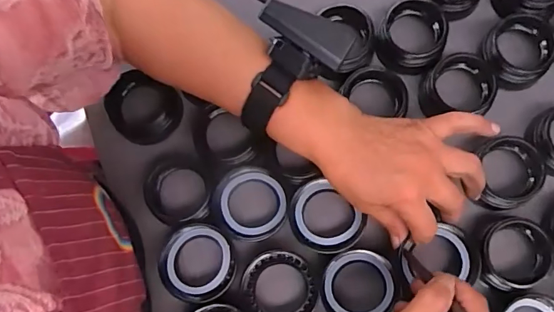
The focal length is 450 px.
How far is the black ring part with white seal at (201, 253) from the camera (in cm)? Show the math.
Edge pixels: (196, 224), (196, 303)
True span ≈ 7.0 cm
Span in the image = 303 − 224 = 79 px
Depth = focal length × true span ÷ span in the image = 450 × 7.0 ÷ 79 = 39.9 cm
